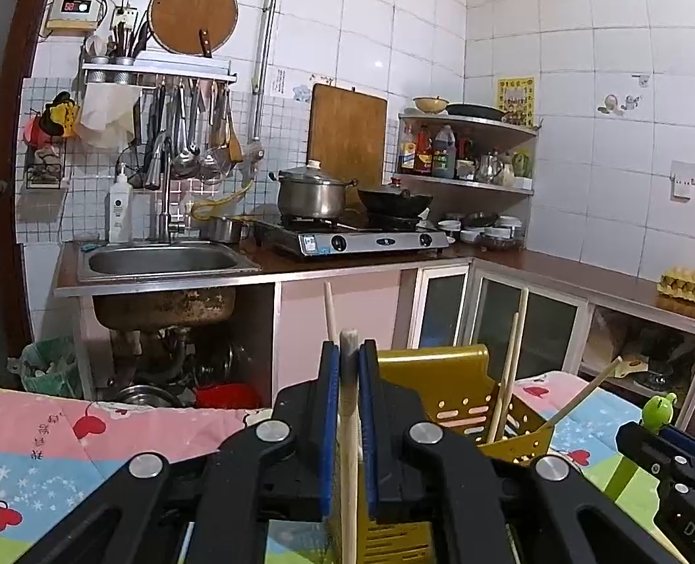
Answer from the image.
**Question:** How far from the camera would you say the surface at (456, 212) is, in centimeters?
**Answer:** Somewhere near 230.1 centimeters.

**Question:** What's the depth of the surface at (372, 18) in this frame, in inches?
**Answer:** I'd say 68.2 inches.

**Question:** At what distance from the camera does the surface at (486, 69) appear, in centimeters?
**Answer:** Roughly 208.0 centimeters from the viewpoint.

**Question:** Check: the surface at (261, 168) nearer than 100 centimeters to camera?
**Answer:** Nope.

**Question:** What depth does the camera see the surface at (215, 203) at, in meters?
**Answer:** About 1.485 meters.

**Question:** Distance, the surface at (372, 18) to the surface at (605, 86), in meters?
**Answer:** My estimate is 1.225 meters.

